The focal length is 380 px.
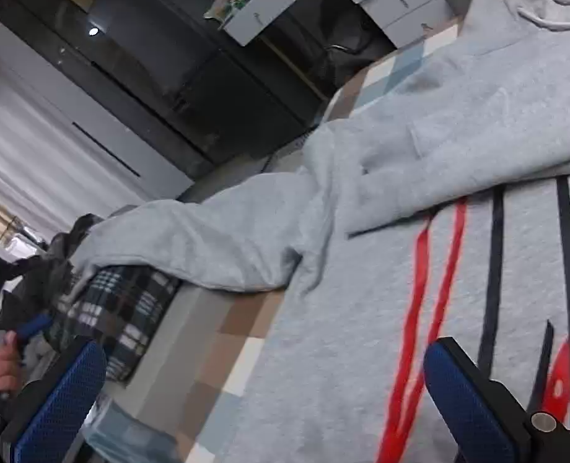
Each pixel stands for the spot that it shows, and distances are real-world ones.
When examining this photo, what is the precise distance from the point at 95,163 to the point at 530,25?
3341mm

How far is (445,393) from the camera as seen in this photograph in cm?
9.5

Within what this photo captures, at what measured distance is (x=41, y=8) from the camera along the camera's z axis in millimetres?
1841

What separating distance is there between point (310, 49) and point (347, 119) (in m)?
1.721

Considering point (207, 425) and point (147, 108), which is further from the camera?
point (147, 108)

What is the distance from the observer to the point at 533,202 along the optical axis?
20.3 cm

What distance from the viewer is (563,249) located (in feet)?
0.559

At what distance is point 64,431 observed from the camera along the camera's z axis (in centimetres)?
7.3

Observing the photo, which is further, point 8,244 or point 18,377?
point 8,244

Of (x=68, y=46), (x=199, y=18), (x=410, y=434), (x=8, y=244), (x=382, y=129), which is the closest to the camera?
(x=410, y=434)

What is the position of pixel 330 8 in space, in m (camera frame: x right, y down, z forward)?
(0.240, -1.121, 1.676)

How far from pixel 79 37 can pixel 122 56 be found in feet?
1.242

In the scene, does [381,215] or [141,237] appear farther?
[141,237]

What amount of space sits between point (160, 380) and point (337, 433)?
0.774 feet

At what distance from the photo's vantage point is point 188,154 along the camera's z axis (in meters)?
2.675

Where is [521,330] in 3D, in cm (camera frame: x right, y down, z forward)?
(12.3, 5.1, 16.5)

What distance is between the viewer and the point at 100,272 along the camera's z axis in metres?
0.456

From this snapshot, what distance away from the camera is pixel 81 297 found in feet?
1.488

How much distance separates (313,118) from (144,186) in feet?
5.993

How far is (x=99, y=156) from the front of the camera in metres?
2.956

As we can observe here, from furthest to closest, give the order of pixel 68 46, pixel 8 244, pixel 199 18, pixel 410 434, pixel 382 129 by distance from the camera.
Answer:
pixel 8 244
pixel 68 46
pixel 199 18
pixel 382 129
pixel 410 434

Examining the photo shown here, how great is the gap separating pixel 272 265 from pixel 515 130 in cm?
26.0

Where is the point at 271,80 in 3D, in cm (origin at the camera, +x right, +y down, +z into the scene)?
(-6.2, -75.9, 181.5)
